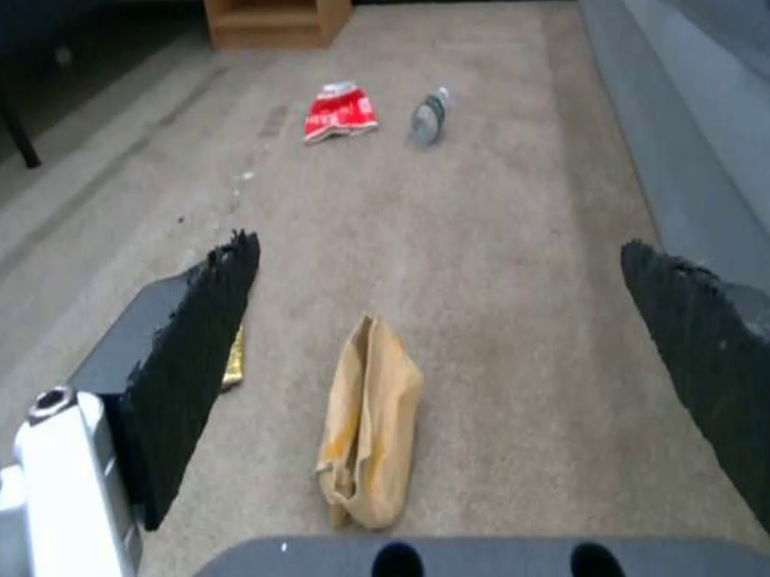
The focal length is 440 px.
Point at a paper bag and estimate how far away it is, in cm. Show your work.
Location: (365, 455)
Endpoints: (327, 416), (414, 429)
Apparent size = √((414 − 327)² + (429 − 416)²) = 88 px
Real size ≈ 9.1 cm
Depth = focal length × real size / apparent size = 440 × 9.1 / 88 = 45.5 cm
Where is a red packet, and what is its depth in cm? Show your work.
Location: (340, 111)
Endpoints: (306, 117), (370, 103)
Apparent size = √((370 − 306)² + (117 − 103)²) = 66 px
Real size ≈ 14.7 cm
Depth = focal length × real size / apparent size = 440 × 14.7 / 66 = 98.0 cm
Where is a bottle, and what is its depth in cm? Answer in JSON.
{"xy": [428, 120], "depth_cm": 91.3}
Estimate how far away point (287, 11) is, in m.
1.428
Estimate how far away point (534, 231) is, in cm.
72.1
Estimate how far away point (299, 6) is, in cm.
145.4
